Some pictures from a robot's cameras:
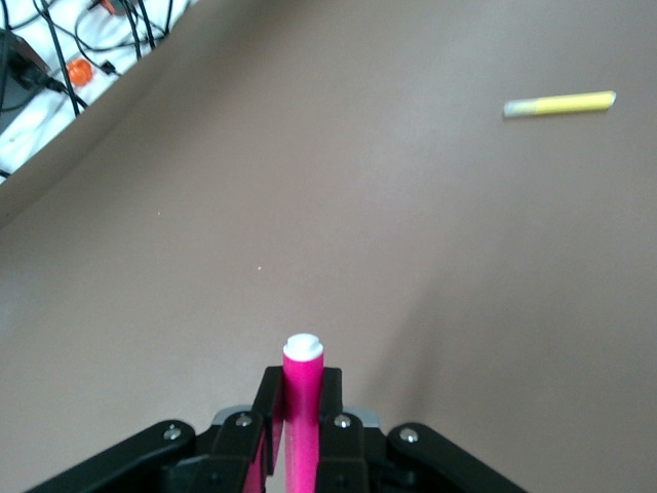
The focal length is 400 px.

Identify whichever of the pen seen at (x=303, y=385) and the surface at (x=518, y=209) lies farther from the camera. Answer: the surface at (x=518, y=209)
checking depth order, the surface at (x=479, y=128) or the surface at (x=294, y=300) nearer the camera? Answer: the surface at (x=294, y=300)
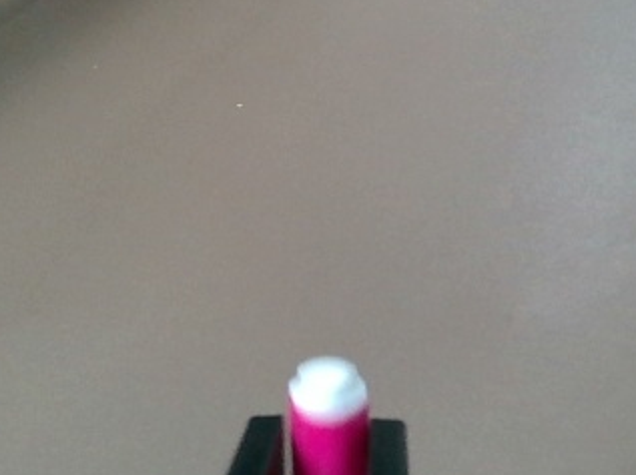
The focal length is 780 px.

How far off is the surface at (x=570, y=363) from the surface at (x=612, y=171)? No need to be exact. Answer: 121 mm
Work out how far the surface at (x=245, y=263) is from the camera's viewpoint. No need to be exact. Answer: 435 mm
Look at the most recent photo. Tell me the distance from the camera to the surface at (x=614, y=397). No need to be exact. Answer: 341 mm
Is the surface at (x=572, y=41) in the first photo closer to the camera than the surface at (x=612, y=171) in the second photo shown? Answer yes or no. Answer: no
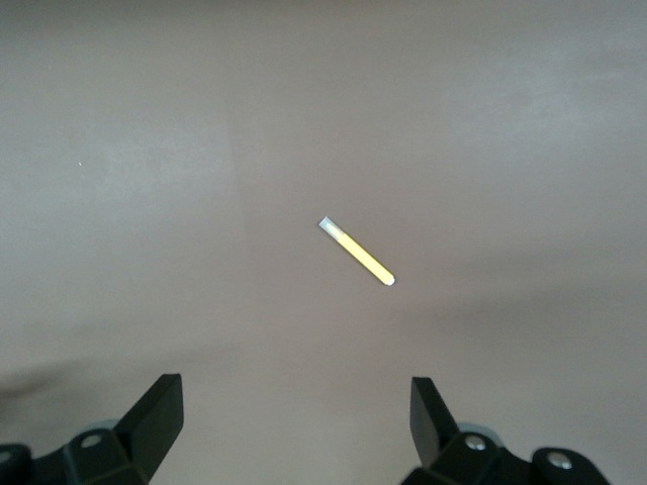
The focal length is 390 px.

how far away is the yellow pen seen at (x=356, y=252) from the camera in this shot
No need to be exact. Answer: 544 mm
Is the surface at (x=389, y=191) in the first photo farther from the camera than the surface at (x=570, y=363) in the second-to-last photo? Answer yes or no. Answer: yes
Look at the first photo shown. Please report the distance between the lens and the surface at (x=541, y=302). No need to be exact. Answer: 408 mm
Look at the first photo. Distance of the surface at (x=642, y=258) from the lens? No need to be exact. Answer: 422 mm
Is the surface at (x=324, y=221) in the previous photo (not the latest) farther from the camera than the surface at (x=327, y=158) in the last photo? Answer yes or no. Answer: no
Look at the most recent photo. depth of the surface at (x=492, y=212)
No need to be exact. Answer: 541 mm
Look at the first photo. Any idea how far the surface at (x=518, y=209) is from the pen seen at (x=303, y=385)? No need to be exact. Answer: 382 mm
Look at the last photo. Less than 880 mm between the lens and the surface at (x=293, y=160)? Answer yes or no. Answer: yes
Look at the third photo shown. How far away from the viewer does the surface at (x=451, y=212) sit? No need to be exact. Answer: 542 mm
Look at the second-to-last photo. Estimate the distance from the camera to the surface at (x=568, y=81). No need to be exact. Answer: 463 mm
